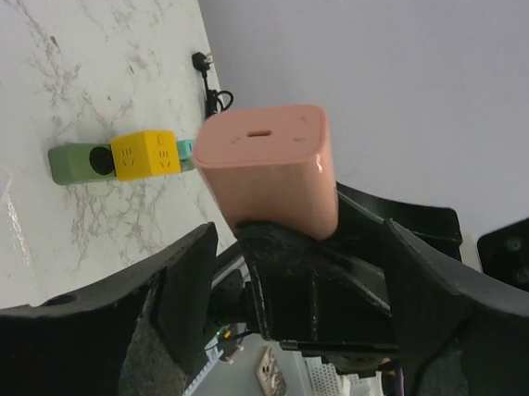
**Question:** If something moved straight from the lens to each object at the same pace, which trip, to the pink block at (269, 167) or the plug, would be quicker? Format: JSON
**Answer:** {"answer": "the pink block"}

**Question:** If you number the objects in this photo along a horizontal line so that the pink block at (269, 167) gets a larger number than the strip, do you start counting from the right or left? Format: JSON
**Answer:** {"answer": "left"}

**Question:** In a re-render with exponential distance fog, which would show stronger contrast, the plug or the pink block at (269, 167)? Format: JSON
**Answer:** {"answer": "the pink block"}

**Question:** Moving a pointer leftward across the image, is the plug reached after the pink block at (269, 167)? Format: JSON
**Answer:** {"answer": "yes"}

